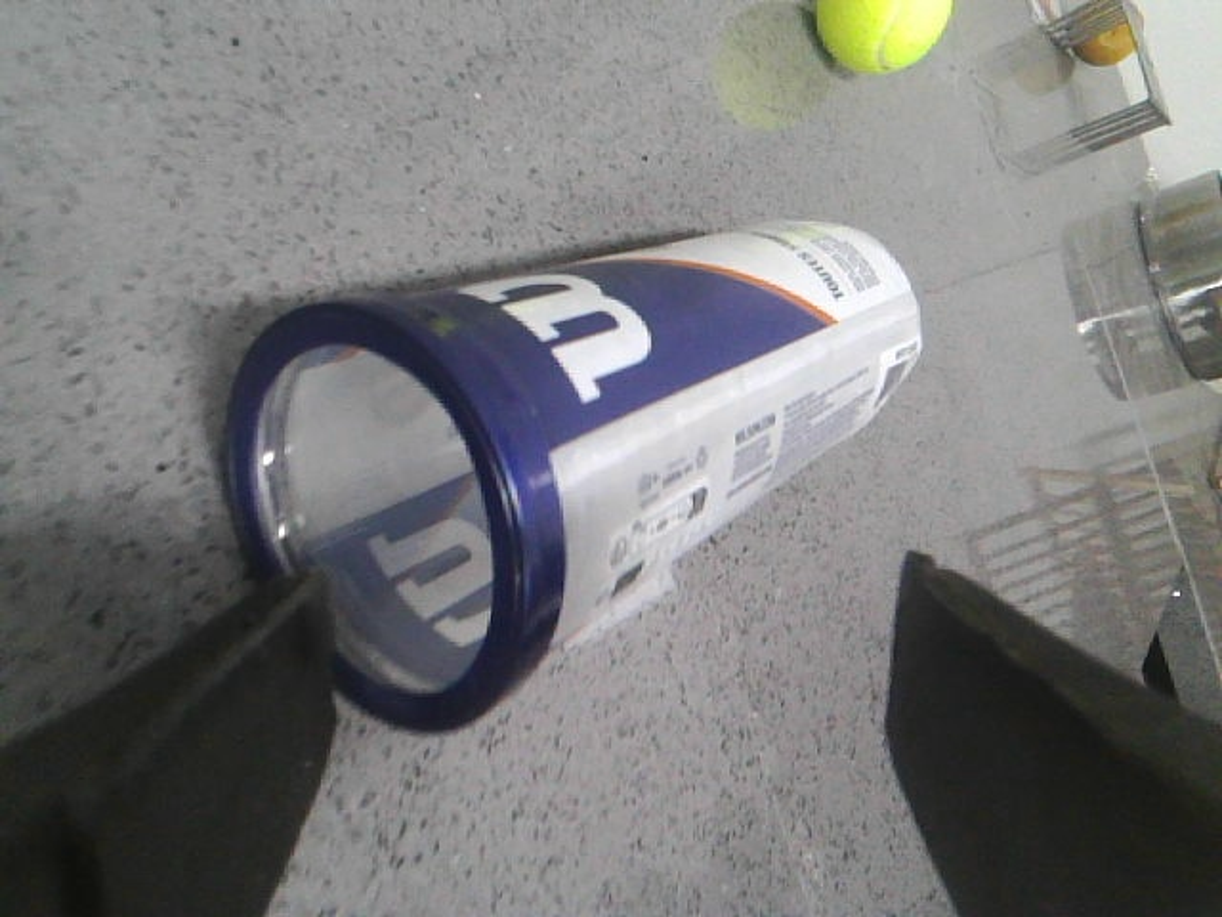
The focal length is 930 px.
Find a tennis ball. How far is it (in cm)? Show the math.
Location: (875, 37)
Edges: (820, 36), (940, 36)
Span in the image = 940 - 820 = 120 px
Real span ≈ 5.9 cm
Depth = focal length · real span / span in the image = 930 · 5.9 / 120 = 45.7 cm
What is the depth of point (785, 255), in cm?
25.9
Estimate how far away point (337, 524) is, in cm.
19.6
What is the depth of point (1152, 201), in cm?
106.3
